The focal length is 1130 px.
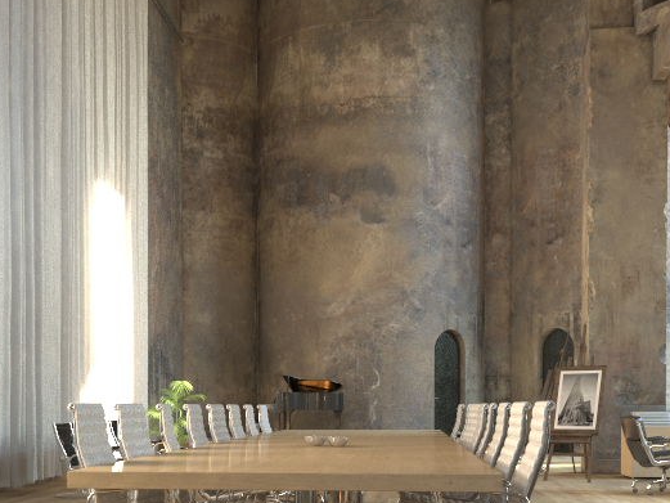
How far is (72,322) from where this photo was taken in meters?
15.3

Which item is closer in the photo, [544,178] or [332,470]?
[332,470]

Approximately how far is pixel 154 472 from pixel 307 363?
65.5 ft

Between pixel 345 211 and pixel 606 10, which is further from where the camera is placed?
pixel 345 211

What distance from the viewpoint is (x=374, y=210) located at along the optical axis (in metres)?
24.1

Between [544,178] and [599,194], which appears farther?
[544,178]

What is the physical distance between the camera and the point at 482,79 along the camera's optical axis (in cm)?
2604

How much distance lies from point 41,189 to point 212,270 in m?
10.6

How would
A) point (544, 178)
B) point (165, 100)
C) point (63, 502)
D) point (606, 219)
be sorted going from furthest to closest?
point (544, 178)
point (165, 100)
point (606, 219)
point (63, 502)

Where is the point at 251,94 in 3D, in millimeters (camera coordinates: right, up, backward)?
(-1908, 3470, -26186)

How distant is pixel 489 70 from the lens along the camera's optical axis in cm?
2629

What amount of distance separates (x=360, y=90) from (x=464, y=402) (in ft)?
22.6

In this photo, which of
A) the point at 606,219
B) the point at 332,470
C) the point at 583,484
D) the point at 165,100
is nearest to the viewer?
the point at 332,470

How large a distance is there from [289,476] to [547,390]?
1352cm

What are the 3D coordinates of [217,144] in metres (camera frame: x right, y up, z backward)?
(-2.57, 2.30, -25.17)

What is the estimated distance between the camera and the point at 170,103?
2360cm

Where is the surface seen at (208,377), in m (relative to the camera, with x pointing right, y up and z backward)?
(-2.72, -2.71, -24.34)

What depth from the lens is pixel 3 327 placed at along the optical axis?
12768 millimetres

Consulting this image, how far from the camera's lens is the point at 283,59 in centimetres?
2532

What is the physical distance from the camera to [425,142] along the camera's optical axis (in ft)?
80.2

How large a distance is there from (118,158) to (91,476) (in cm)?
1478

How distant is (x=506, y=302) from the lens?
25.6 m

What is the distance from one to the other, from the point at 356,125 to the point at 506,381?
255 inches
